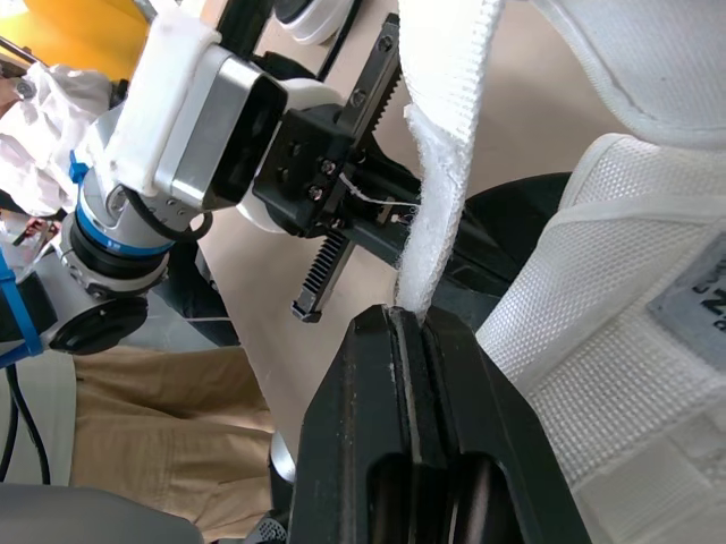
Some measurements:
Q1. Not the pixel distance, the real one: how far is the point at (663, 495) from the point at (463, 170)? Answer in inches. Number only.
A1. 2.8

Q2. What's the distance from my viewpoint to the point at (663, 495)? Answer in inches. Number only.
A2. 3.2

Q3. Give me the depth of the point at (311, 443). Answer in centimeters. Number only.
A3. 6.1

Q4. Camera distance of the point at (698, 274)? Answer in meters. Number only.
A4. 0.082

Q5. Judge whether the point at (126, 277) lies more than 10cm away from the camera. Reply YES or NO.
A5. YES

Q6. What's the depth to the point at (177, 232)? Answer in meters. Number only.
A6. 0.228

